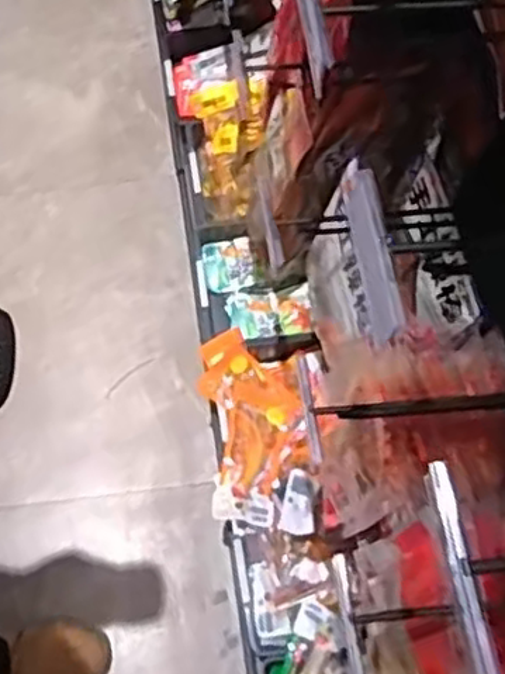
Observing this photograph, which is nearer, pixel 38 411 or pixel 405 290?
pixel 405 290

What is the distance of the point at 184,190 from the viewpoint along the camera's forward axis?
145.6cm

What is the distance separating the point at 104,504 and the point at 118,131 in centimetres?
76.1

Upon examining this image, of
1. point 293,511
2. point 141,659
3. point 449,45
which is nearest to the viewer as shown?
point 449,45

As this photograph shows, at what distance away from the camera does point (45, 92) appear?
5.675 feet

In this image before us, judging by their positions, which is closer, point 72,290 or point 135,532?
point 135,532

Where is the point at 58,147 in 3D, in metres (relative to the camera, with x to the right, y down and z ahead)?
(-0.416, -0.405, 1.665)

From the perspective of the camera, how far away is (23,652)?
1281mm

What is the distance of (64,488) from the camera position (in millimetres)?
1444

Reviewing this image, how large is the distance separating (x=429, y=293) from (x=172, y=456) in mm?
629

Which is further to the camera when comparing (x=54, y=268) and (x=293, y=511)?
(x=54, y=268)

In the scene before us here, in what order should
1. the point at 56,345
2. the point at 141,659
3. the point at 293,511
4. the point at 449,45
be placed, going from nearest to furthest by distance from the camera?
the point at 449,45, the point at 293,511, the point at 141,659, the point at 56,345

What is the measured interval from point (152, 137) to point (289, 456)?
75.8cm

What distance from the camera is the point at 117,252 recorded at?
158.5 cm

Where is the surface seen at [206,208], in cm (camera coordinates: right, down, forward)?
(-8.4, -22.6, 141.1)

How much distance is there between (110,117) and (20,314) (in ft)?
1.589

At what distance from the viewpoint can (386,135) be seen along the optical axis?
3.707 feet

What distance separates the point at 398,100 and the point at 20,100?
3.254 ft

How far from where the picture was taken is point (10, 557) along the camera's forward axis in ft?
4.510

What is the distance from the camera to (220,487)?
1.202m

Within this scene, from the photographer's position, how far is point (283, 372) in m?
1.321

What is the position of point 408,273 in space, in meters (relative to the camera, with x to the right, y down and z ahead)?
(0.192, -0.084, 1.055)

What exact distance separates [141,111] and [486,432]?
1.073 metres
